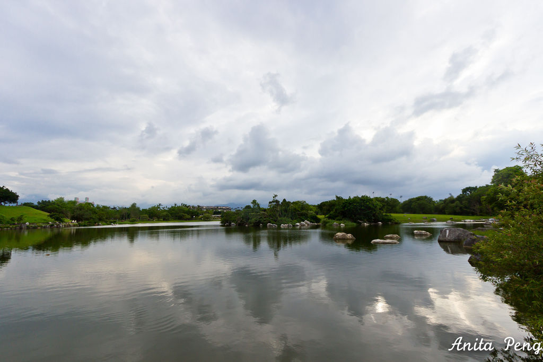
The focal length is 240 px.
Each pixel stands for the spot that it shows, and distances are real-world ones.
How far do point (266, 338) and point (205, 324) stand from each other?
3.31 meters

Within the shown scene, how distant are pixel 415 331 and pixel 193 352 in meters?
9.61

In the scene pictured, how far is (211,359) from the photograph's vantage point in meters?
8.69

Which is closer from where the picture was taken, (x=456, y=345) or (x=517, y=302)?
(x=456, y=345)

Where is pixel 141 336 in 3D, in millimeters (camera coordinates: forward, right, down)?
(10414, -5707, 6862)

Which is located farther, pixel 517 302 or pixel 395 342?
pixel 517 302

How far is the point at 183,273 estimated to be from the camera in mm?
21750

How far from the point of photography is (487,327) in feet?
36.1

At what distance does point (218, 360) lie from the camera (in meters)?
8.59

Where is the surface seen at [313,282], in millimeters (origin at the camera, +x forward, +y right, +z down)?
(18422, 3241, 7886)

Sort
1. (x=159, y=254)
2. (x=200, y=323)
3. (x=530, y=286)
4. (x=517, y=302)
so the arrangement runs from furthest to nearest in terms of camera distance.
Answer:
(x=159, y=254)
(x=517, y=302)
(x=200, y=323)
(x=530, y=286)

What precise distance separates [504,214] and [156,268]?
2643 cm

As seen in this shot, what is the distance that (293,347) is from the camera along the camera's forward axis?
30.9 ft

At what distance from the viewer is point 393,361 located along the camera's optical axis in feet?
27.7

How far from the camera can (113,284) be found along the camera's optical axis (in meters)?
18.5

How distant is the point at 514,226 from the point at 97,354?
16743mm

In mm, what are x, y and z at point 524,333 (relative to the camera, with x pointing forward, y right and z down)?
(10328, 11030, 6667)

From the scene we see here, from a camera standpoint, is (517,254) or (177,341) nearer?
(517,254)

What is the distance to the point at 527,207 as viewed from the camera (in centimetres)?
964

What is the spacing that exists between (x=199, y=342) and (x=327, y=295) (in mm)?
8617

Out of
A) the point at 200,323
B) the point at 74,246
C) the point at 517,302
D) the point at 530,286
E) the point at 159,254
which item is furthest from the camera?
the point at 74,246

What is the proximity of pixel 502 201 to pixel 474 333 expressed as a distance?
53.7 metres

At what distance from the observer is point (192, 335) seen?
10.4 meters
